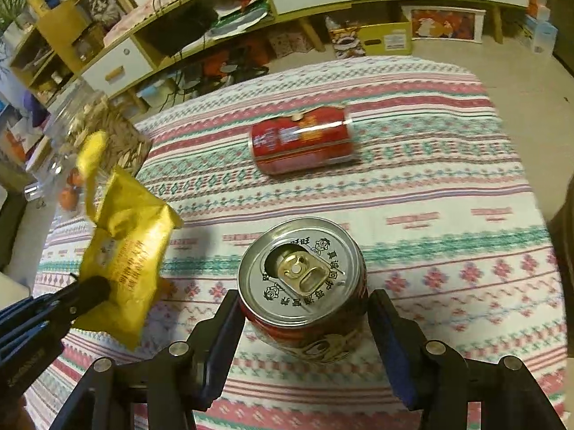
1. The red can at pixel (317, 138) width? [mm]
~46 mm
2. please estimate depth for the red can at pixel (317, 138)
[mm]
~203 mm
